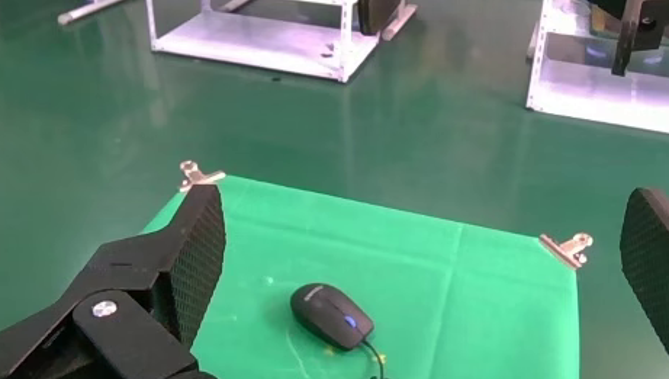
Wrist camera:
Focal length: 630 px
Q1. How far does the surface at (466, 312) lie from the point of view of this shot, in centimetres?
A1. About 73.2cm.

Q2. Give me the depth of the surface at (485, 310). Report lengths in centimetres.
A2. About 73.5cm.

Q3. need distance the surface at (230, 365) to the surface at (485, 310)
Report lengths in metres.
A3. About 0.294m.

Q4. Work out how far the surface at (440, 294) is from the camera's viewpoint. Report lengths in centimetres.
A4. About 75.4cm.

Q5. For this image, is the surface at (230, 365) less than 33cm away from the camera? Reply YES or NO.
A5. NO.

